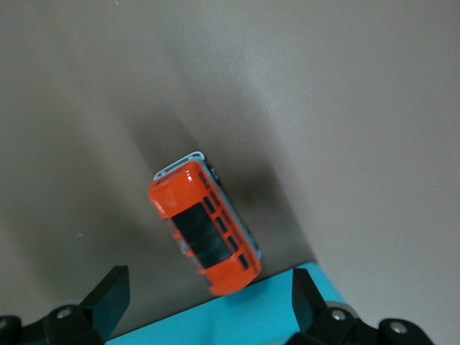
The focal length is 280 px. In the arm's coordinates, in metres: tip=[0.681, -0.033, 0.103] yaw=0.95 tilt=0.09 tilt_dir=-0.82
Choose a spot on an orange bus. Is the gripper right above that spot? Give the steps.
Orange bus: pixel (208, 230)
Where the gripper would land: (218, 237)
Gap right in the picture ≈ -0.007 m
Gap up in the picture ≈ 0.007 m
Picture right, in the arm's axes = (cos(yaw), sin(yaw)) = (cos(0.95), sin(0.95)) = (0.582, 0.813)
Picture up, in the arm's axes = (-sin(yaw), cos(yaw)) = (-0.813, 0.582)
Move = gap right × picture right + gap up × picture up = -0.007 × (0.582, 0.813) + 0.007 × (-0.813, 0.582) = (-0.010, -0.002) m
Goal = tip + move = (0.681, -0.033) + (-0.010, -0.002) = (0.671, -0.035) m
Distance to move = √((-0.010)² + (-0.002)²) = 0.010 m
Lined up (within 0.02 m)? 0.010 < 0.02, so yes
